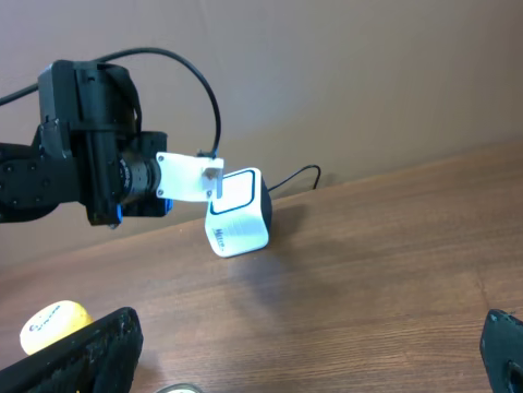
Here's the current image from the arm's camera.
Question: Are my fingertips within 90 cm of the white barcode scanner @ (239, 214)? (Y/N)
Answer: Y

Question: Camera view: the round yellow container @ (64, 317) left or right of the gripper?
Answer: left

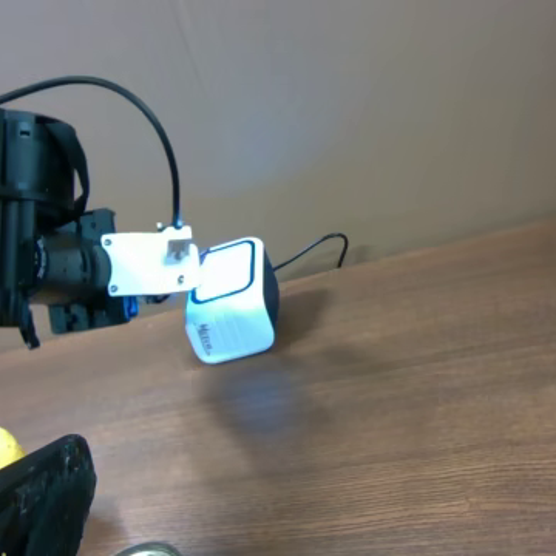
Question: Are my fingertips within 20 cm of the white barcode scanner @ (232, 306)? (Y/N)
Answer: N

